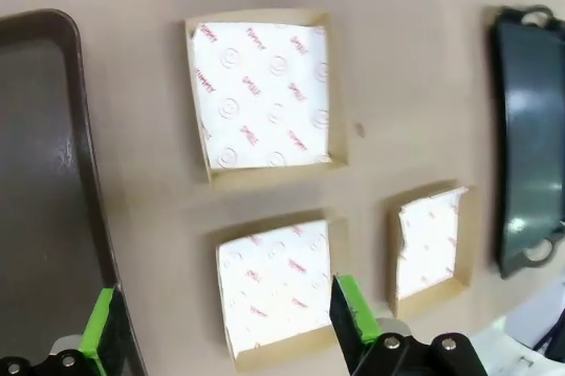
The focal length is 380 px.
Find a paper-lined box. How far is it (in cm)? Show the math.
Location: (269, 110)
Endpoints: (257, 10), (278, 183)
Size in pixels = √((278 − 257)² + (183 − 10)²) = 174 px
Real size ≈ 15.8 cm
Depth = focal length × real size ÷ size in pixels = 380 × 15.8 ÷ 174 = 34.5 cm
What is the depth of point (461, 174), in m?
0.428
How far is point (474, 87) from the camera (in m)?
0.416
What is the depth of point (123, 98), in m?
0.308
